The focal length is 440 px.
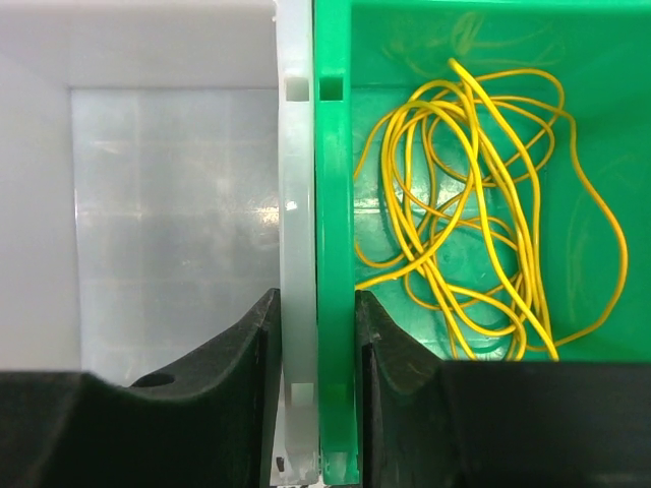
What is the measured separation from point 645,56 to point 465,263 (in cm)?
10.4

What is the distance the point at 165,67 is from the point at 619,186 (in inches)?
7.32

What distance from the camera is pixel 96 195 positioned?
0.20m

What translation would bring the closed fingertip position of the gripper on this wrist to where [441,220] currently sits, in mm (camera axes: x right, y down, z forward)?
(56, -30, 54)

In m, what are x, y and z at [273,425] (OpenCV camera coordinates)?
(-0.013, 0.046, 0.111)

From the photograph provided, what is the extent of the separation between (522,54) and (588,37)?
0.02 metres

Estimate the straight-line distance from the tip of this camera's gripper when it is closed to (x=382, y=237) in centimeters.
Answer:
6.5

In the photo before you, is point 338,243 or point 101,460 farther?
point 338,243

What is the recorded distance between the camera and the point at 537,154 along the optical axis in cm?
20.3

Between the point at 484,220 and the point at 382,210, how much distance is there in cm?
4.5

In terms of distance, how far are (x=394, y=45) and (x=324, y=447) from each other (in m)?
0.14

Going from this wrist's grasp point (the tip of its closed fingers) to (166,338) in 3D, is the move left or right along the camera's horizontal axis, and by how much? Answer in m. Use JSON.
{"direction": "left", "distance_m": 0.072}

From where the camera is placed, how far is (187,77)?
19.1cm

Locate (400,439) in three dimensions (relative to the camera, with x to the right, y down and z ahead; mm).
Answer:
(9, 24, 53)

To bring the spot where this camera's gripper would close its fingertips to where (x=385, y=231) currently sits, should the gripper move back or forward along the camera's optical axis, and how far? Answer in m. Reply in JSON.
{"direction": "forward", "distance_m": 0.054}

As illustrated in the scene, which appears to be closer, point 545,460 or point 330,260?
point 545,460

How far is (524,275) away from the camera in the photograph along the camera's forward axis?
0.20 meters

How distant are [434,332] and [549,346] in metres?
0.05

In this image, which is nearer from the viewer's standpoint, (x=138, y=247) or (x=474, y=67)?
(x=474, y=67)

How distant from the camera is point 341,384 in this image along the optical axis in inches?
5.32

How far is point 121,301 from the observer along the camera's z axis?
20.5cm

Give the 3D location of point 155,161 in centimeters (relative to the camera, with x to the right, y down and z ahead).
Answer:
(-7.7, -3.8, 20.3)

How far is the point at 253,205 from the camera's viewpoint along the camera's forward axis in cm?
20.4

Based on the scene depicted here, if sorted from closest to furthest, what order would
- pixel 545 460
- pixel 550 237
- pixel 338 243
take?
pixel 545 460
pixel 338 243
pixel 550 237

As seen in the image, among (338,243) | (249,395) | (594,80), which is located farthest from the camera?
(594,80)

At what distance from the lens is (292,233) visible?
0.13 m

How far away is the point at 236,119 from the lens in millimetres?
202
